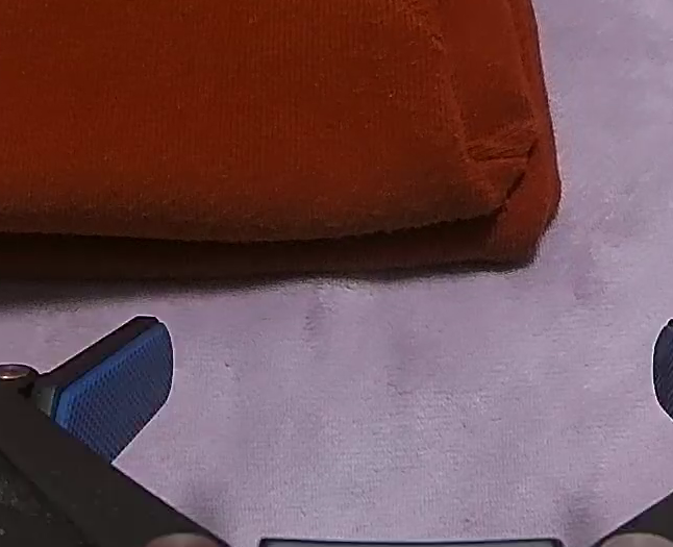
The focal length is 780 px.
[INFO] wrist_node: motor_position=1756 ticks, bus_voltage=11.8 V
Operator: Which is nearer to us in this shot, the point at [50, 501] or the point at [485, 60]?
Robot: point at [50, 501]
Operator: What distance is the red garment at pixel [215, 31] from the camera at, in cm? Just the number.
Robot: 23.1
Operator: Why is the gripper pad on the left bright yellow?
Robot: It isn't yellow; it's blue.
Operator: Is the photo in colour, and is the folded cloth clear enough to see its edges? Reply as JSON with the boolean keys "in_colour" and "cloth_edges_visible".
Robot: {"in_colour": true, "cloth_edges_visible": true}
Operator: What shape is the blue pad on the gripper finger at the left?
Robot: It is a flat, elongated pad with a rounded end.
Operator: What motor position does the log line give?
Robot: The log line gives a motor position of 1756 ticks.
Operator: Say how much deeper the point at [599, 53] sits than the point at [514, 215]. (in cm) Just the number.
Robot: 4.0
